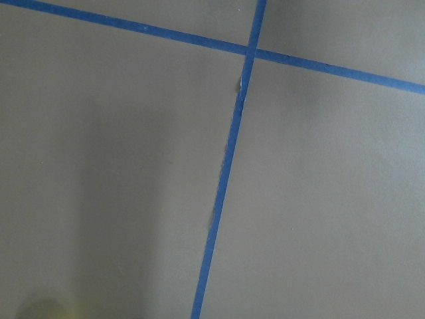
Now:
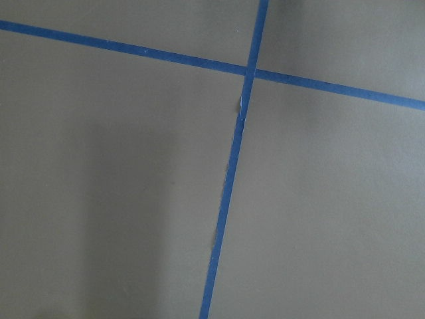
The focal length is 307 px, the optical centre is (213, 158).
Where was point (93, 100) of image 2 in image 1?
[92, 76]
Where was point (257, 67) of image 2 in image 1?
[258, 47]
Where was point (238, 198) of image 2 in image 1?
[236, 179]
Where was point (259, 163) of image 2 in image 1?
[258, 144]
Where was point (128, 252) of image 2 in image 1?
[124, 231]
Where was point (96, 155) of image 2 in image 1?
[94, 133]
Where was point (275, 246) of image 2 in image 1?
[273, 228]
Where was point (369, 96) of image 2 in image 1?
[369, 78]
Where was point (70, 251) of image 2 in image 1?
[65, 230]
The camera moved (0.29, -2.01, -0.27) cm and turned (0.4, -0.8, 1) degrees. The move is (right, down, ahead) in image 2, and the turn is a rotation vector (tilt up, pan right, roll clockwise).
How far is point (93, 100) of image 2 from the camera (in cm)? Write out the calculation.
Match in image 1: (92, 76)
Lens distortion: small
Corrected for the turn = (92, 76) rotated by (-0.4, 0.8, -1) degrees = (96, 81)
Parallax in y = 81 - 100 = -19 px
Pixels from centre = 81 - 158 = -77 px
Depth = (focal length · move down - pixels from centre · move ahead) / parallax = (307 · (-2.01) - (-77) · (-0.27)) / (-19) = (-617.07 - 20.79) / (-19) = -637.86 / (-19) = 33.6 cm
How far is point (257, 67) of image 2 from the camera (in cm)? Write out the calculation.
Match in image 1: (258, 47)
Lens distortion: small
Corrected for the turn = (258, 47) rotated by (-0.4, 0.8, -1) degrees = (260, 48)
Parallax in y = 48 - 67 = -19 px
Pixels from centre = 48 - 158 = -110 px
Depth = (focal length · move down - pixels from centre · move ahead) / parallax = (307 · (-2.01) - (-110) · (-0.27)) / (-19) = (-617.07 - 29.7) / (-19) = -646.77 / (-19) = 34.0 cm
